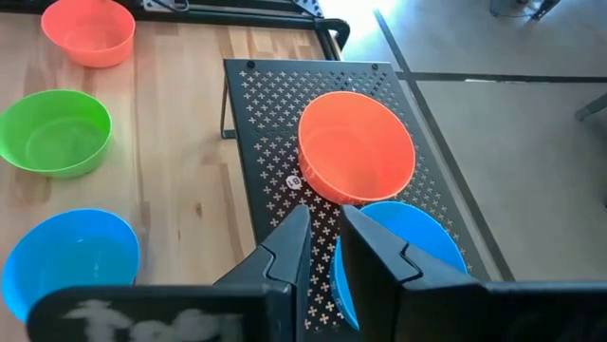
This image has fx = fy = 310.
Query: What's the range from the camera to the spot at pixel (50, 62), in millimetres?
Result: Roughly 460 mm.
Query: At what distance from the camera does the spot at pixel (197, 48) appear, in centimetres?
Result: 55.1 cm, roughly.
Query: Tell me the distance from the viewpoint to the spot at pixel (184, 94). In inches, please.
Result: Its depth is about 19.7 in.
